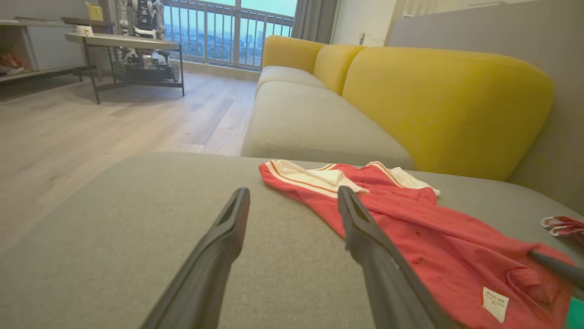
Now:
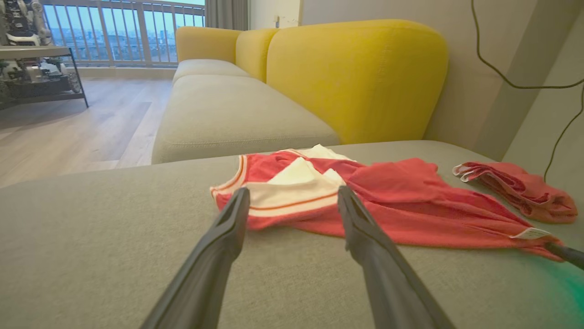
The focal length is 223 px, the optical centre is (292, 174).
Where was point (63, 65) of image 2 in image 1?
[169, 57]
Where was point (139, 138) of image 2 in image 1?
[221, 129]
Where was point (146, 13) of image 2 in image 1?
[242, 20]
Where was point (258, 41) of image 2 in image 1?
[340, 56]
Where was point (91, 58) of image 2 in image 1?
[190, 54]
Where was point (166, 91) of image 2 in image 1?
[248, 91]
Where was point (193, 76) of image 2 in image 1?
[277, 83]
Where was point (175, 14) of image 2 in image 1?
[266, 23]
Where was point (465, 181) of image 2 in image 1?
[554, 235]
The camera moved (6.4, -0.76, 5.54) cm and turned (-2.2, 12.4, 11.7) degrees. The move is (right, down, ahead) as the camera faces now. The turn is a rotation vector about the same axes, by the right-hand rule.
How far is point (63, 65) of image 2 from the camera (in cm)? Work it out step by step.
In image 1: (169, 57)
Lens distortion: too large to triangulate
Estimated depth ≈ 200.9 cm
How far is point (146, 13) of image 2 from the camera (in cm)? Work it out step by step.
In image 1: (242, 20)
Lens distortion: too large to triangulate
Estimated depth ≈ 285.4 cm
